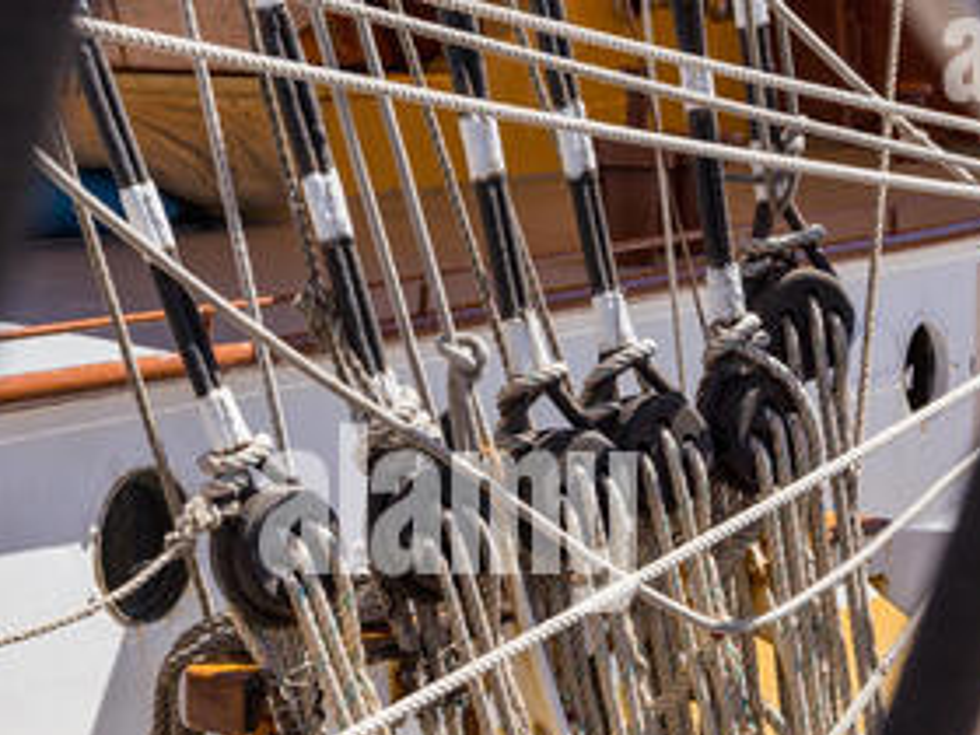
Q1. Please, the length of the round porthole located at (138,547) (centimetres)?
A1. 25.1

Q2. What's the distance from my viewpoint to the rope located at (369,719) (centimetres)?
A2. 331.4

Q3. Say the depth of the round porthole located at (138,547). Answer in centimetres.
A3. 437.1

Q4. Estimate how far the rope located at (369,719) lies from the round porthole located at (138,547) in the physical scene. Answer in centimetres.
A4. 115.8

